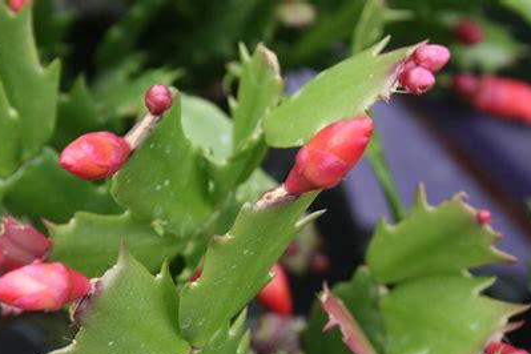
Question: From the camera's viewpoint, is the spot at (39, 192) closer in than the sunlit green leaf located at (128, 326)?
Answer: No.

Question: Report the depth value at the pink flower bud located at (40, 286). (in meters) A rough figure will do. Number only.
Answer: 0.27

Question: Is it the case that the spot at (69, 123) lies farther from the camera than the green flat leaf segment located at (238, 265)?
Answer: Yes.

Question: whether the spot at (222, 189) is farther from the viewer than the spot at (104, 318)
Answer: Yes.

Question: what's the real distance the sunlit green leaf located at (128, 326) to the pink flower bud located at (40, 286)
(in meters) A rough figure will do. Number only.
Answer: 0.02

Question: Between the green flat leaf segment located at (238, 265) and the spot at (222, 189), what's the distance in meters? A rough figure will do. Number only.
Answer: 0.05

